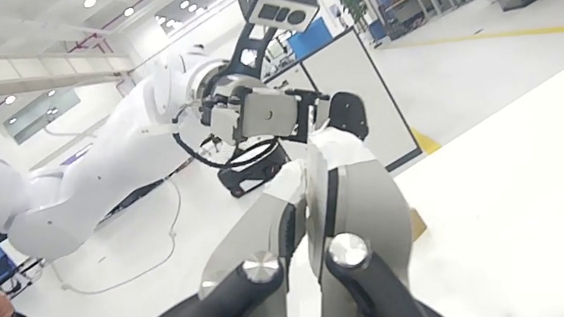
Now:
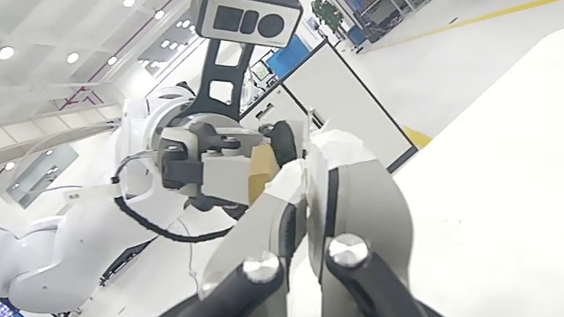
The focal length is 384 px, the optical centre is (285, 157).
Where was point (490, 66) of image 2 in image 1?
[507, 83]
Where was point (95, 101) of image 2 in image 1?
[105, 49]
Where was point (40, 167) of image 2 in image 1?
[40, 106]
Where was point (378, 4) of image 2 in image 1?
[405, 2]
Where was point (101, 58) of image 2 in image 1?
[118, 8]
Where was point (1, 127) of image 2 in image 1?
[7, 59]
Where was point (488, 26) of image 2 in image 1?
[511, 43]
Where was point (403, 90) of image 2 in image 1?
[416, 93]
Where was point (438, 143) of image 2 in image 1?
[460, 142]
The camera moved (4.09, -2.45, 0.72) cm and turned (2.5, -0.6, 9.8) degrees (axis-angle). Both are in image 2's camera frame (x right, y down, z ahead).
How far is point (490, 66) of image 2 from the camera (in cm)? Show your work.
Same point in image 1: (507, 83)
Lens distortion: small
With the camera's turn undone = (507, 83) rotated by (-2.5, 0.6, -9.8) degrees = (496, 63)
Shift in x = 496 − 490 = 6 px, too small to triangulate
Depth ≈ 246.1 cm
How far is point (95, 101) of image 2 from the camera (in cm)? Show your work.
Same point in image 1: (105, 49)
Lens distortion: small
With the camera's turn undone = (105, 49) rotated by (-2.5, 0.6, -9.8) degrees = (97, 99)
Shift in x = 97 − 95 = 2 px, too small to triangulate
Depth ≈ 606.2 cm
